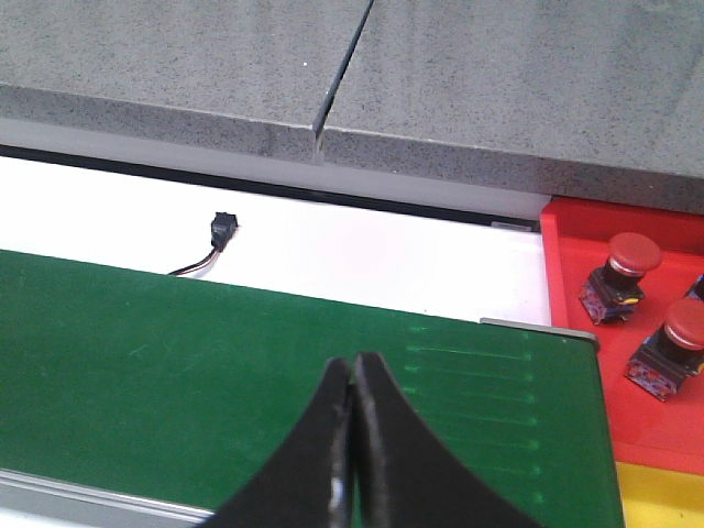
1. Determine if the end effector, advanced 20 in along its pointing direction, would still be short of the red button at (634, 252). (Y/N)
N
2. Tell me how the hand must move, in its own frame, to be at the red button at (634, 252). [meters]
0.207 m to the right, 0.072 m down, 0.284 m forward
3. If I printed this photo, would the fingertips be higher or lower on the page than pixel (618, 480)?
Higher
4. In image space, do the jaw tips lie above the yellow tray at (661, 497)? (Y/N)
Y
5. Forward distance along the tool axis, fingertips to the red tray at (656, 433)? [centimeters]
Approximately 22.2 cm
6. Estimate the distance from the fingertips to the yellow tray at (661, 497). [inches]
Approximately 13.1 in
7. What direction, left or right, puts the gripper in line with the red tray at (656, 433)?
Right
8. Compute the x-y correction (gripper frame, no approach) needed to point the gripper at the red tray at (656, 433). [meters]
0.214 m to the right, 0.187 m down
